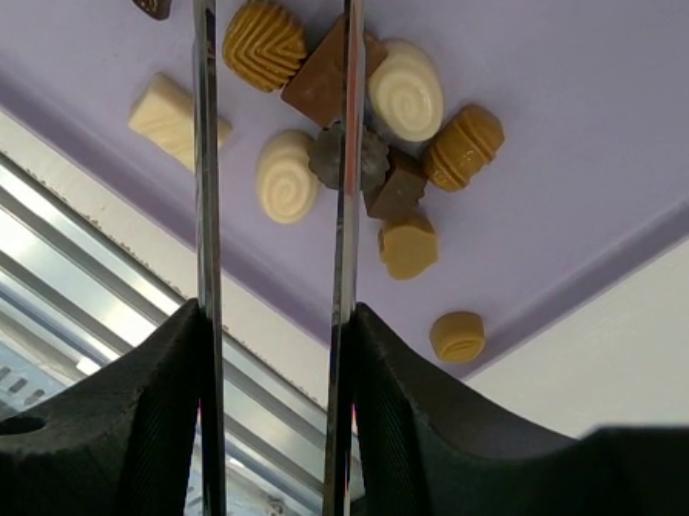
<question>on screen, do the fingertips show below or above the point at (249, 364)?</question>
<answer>The fingertips appear above the point at (249, 364) in the shot.</answer>
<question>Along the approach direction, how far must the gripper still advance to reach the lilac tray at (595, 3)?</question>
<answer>Close to 0.114 metres.</answer>
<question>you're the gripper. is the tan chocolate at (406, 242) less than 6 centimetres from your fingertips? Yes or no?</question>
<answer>No.</answer>
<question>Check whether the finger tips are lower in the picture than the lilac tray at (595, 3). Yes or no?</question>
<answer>Yes.</answer>
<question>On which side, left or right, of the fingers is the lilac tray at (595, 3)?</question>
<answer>That's right.</answer>
